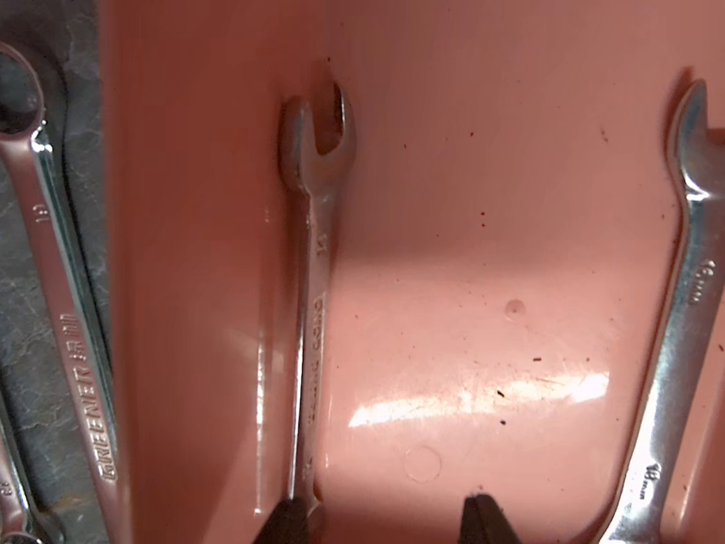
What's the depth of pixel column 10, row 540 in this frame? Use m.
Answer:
Approximately 0.195 meters.
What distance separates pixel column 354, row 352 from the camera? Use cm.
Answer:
That's 15.7 centimeters.
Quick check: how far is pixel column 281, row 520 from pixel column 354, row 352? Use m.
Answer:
Roughly 0.072 meters in a straight line.
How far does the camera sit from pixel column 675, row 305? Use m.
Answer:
Roughly 0.135 meters.
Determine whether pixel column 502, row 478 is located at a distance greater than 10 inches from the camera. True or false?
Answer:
false
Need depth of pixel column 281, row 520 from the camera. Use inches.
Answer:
Looks like 3.5 inches.
